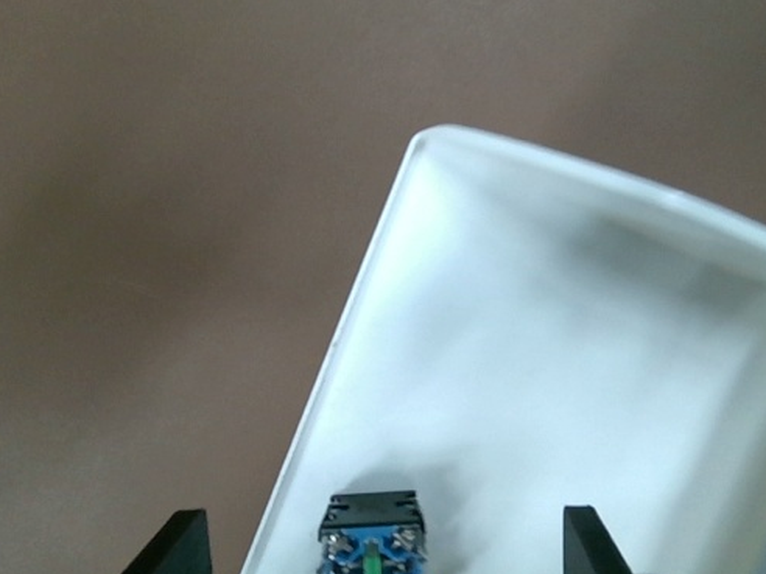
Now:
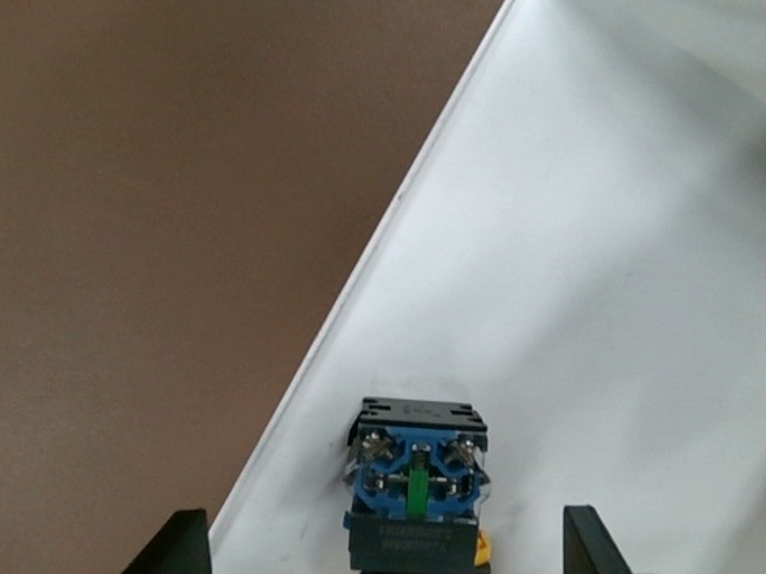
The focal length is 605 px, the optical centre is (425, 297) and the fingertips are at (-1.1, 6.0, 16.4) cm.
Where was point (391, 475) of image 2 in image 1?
[351, 564]
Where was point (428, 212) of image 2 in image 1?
[361, 349]
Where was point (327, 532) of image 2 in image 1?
out of view
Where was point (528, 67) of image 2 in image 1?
[425, 223]
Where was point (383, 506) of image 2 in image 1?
out of view
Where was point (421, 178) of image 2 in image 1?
[350, 325]
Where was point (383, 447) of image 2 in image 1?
[343, 543]
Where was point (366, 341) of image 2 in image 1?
[327, 452]
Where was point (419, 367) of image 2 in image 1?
[372, 467]
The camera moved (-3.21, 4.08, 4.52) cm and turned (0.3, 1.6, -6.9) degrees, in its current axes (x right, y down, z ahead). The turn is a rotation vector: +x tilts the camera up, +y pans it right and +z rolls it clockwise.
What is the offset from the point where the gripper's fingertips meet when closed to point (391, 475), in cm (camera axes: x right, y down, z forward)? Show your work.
Match in image 1: (351, 564)
Lens distortion: small
Without the rotation = (351, 564) rotated by (-0.3, -1.6, 6.9) degrees = (302, 557)
Parallax in x = 302 - 391 = -89 px
Pixels from centre = 302 - 425 = -123 px
Depth = (focal length × move right - pixels from centre × move ahead) / parallax = (605 × (-3.21) - (-123) × 4.52) / (-89) = (-1942.05 - (-555.96)) / (-89) = -1386.09 / (-89) = 15.6 cm
Right of the camera = (x - centre x) × depth / focal length = (391 - 425) × 15.6 / 605 = -0.9 cm
Down from the camera = (y - centre y) × depth / focal length = (475 - 297) × 15.6 / 605 = 4.6 cm
From the fingertips = (right, down, depth) - fingertips = (-0.9, 4.6, 15.6) - (-1.1, 6.0, 16.4) = (0.2, -1.4, -0.8) cm
If I closed now, would that point be between the fingertips? maybe
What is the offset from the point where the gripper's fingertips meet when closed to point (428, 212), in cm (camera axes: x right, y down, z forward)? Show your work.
Match in image 1: (361, 349)
Lens distortion: small
Without the rotation = (361, 349) rotated by (-0.3, -1.6, 6.9) degrees = (338, 343)
Parallax in y = 343 - 212 = 131 px
Pixels from centre = 343 - 297 = 46 px
Depth = (focal length × move down - pixels from centre × move ahead) / parallax = (605 × 4.08 - 46 × 4.52) / 131 = (2468.4 - 207.92) / 131 = 2260.48 / 131 = 17.3 cm
Right of the camera = (x - centre x) × depth / focal length = (428 - 425) × 17.3 / 605 = 0.1 cm
Down from the camera = (y - centre y) × depth / focal length = (212 - 297) × 17.3 / 605 = -2.4 cm
From the fingertips = (right, down, depth) - fingertips = (0.1, -2.4, 17.3) - (-1.1, 6.0, 16.4) = (1.2, -8.4, 0.9) cm
If I closed now, would that point be between the fingertips? no
